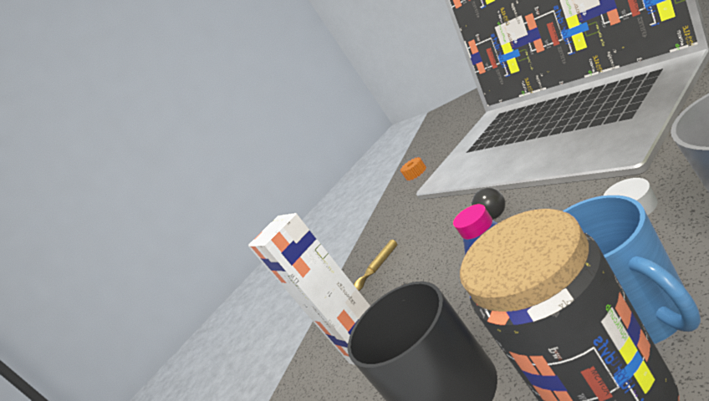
- Which one's further back, the laptop @ (570, 88) or the jar @ (562, 312)? Reply in plain English.
- The laptop is further.
- Give the depth of the surface at (326, 256) relative to the camera. (in inches) Reply in plain English.
- Its depth is about 20.0 inches.
- how much deeper in the frame is the ball @ (490, 201) than the surface at (539, 396)
(in inches) Reply in plain English.
- It's 11.3 inches deeper.
- Does the surface at (327, 315) or the gear @ (413, 169) sit farther from the camera? Reply in plain English.
- The farther one is the gear @ (413, 169).
- Does the surface at (277, 342) or the surface at (334, 276) sit farther from the camera? Reply in plain English.
- The surface at (277, 342) lies farther out.
- From where this photo was taken, how far away is the surface at (601, 322)? (in inches) Reply in plain English.
- Maybe 10.6 inches.
- camera to the surface at (522, 65) distance pls
(in inches) Reply in plain English.
- Roughly 32.1 inches.
